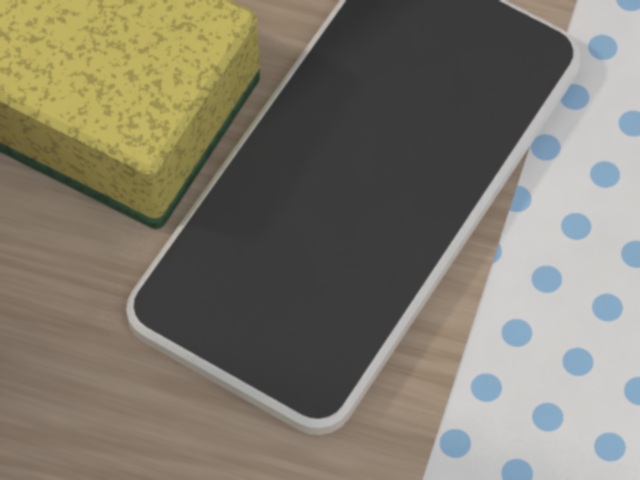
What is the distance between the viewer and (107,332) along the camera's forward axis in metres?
0.833

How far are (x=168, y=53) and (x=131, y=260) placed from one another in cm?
6.1

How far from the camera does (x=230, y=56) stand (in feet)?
2.732

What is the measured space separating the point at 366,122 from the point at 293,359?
79 millimetres

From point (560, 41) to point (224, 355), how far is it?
0.142 meters

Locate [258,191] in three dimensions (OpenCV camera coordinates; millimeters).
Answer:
(-18, -14, 844)

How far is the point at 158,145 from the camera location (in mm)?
818

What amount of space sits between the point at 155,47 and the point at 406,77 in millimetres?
78

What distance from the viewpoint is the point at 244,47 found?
0.839m

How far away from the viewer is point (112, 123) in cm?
82.2

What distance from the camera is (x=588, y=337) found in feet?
2.727

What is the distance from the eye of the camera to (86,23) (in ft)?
2.744

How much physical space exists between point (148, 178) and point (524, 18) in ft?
0.426

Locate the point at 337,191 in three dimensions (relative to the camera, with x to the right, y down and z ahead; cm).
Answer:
(0.5, -1.4, 84.4)

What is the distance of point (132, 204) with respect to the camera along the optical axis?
0.839m

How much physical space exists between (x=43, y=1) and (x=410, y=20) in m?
0.111

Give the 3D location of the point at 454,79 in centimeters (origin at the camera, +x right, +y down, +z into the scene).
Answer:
(4.0, -4.7, 86.0)

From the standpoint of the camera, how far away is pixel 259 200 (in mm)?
842
